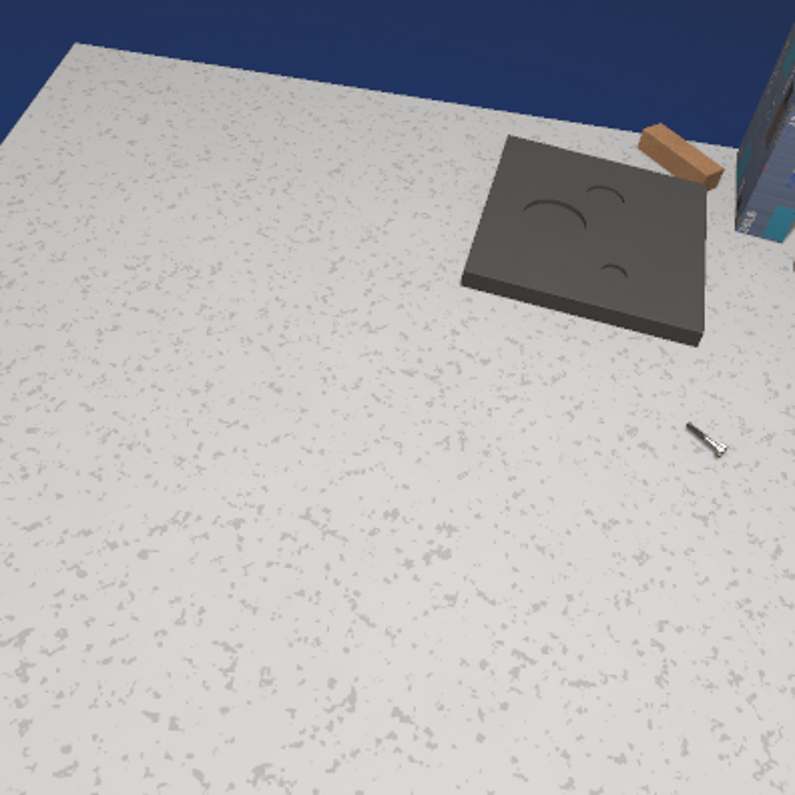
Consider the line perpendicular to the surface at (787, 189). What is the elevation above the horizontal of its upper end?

0°

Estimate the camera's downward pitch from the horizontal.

49°

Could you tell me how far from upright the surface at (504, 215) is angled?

90°

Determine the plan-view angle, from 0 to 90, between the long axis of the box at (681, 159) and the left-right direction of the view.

55°

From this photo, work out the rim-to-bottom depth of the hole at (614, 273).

3 mm

